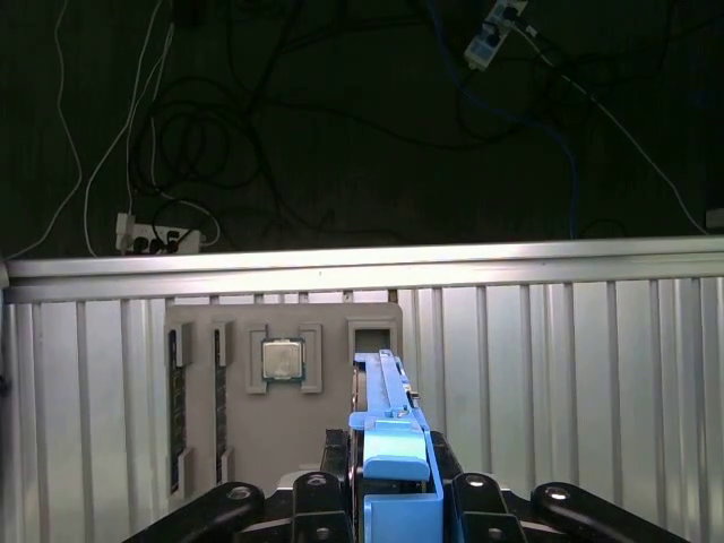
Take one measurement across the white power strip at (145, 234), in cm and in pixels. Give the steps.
True size ≈ 22.7 cm
Opposite edges: (115, 232), (200, 239)
Apparent size = √((200 − 115)² + (239 − 232)²) = 85 px
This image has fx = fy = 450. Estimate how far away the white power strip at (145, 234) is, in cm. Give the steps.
Distance = focal length × true size / apparent size = 450 × 22.7 / 85 = 120.2 cm
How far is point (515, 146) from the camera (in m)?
1.234
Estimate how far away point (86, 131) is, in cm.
121.6
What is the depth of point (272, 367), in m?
0.376
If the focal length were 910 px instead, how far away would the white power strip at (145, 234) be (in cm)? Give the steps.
Distance = focal length × true size / apparent size = 910 × 22.7 / 85 = 243.0 cm
